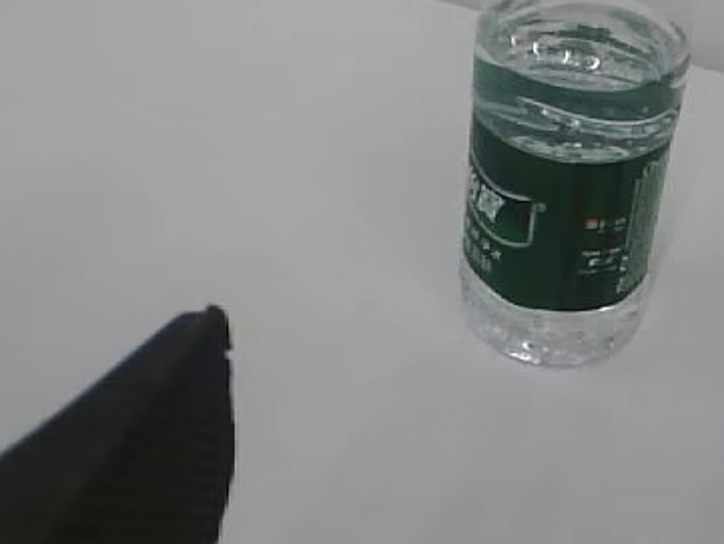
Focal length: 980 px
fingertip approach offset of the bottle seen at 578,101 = 13.9 cm
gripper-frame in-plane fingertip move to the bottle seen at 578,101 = right by 2.8 cm, down by 2.2 cm
